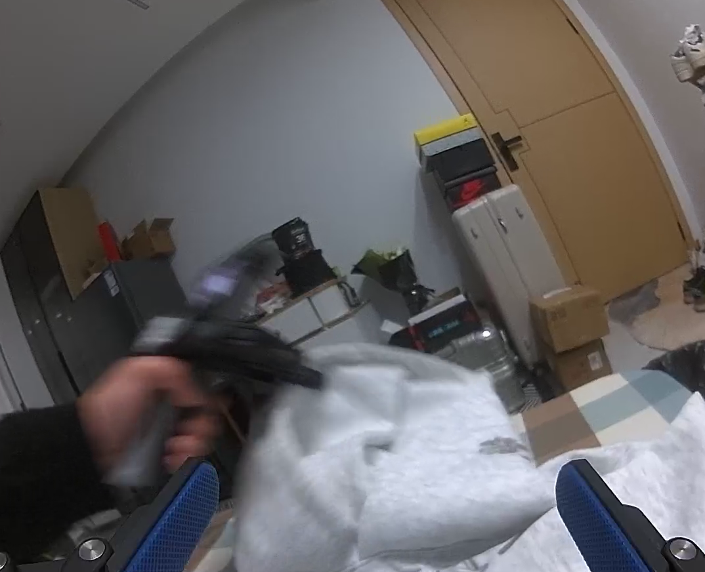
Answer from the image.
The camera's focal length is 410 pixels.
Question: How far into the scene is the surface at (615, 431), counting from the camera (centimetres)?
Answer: ~26.7 centimetres.

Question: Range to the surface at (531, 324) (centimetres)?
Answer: ~133.6 centimetres.

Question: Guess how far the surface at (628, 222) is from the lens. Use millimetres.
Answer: ~1615 millimetres.

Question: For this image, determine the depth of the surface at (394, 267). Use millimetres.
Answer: ~1719 millimetres.

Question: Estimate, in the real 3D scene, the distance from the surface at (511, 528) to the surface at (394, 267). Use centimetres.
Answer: ~153.5 centimetres.

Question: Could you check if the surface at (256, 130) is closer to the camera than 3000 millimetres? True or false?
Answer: True.

